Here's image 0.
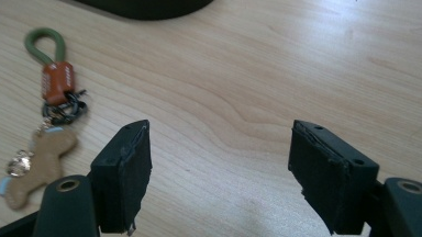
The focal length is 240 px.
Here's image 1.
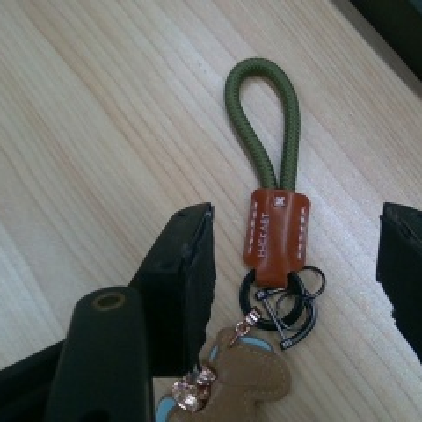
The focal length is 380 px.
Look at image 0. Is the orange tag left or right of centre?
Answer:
Left.
